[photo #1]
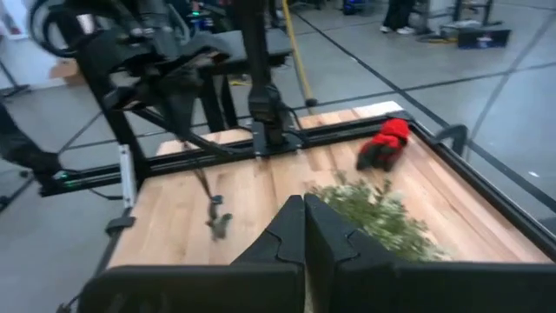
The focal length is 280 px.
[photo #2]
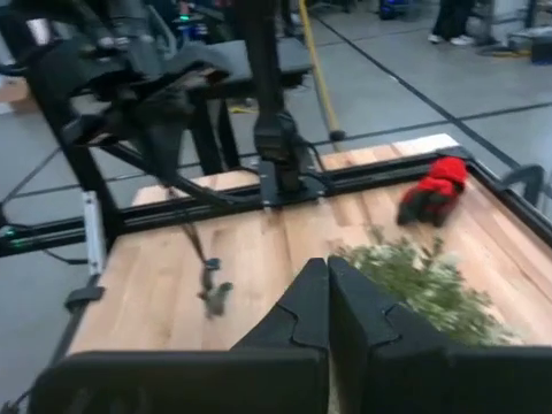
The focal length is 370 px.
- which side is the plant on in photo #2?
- Right
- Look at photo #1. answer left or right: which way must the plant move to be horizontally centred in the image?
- Left
